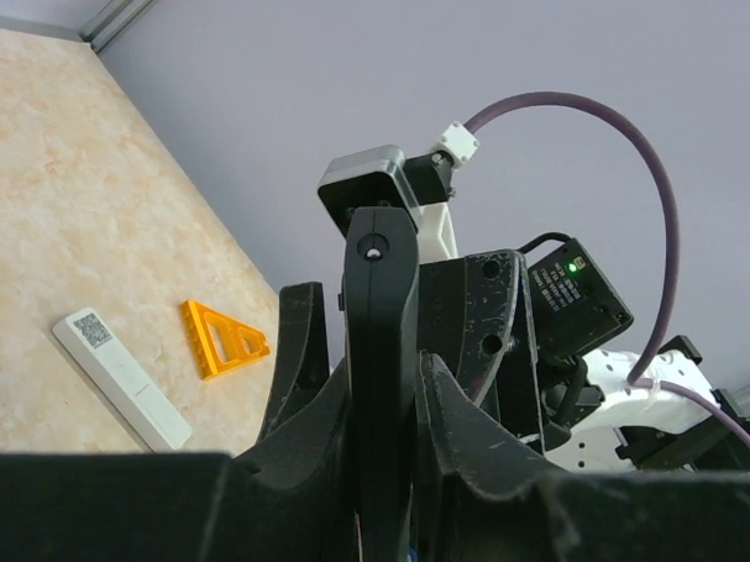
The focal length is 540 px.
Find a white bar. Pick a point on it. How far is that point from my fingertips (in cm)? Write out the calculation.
Where the fingertips would meet: pixel (393, 366), depth ≈ 14.9 cm
White bar: pixel (94, 346), depth ≈ 45.8 cm
Ahead = object depth − fingertip depth = 45.8 − 14.9 = 30.9 cm
Right of the fingertips ≈ -25.8 cm
Down from the fingertips ≈ 2.4 cm
Straight-line distance = √(ahead² + right² + down²) = √(30.9² + (-25.8)² + 2.4²) = 40.3 cm
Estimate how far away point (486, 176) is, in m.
0.79
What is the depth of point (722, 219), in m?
0.78
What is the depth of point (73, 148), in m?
0.60
